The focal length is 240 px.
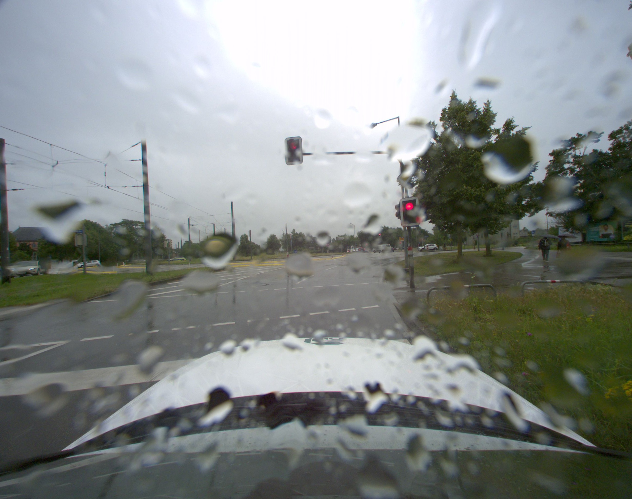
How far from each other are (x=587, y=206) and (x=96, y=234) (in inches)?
4399

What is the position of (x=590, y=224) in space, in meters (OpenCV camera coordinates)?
(38.68, -3.30, 33.86)

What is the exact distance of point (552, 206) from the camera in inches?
1530

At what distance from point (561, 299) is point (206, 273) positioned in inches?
633

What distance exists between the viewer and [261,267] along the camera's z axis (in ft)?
64.6

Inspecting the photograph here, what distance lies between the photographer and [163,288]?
31.7 ft

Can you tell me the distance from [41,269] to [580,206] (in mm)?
61357

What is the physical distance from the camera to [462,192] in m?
13.9

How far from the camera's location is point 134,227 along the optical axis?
76.0 m

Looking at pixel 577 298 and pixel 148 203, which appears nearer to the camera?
pixel 577 298

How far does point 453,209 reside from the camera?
1597 centimetres

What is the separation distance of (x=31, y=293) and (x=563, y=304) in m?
17.2

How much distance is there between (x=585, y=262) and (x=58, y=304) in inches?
900

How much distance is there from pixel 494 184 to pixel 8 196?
1195 inches

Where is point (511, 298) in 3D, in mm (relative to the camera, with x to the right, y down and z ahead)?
(3960, 1033, 4898)

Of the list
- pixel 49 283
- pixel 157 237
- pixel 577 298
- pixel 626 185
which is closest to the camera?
pixel 577 298

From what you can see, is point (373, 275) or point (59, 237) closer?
point (373, 275)

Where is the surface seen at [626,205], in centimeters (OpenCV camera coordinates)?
(3848, -526, 2969)

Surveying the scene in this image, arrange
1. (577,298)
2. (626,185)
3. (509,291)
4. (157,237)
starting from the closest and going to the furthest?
(577,298)
(509,291)
(626,185)
(157,237)

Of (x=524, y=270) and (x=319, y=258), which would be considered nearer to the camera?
(x=524, y=270)

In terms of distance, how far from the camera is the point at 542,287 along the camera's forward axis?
5589 mm

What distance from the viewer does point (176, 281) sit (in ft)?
39.6

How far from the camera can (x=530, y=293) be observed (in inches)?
196
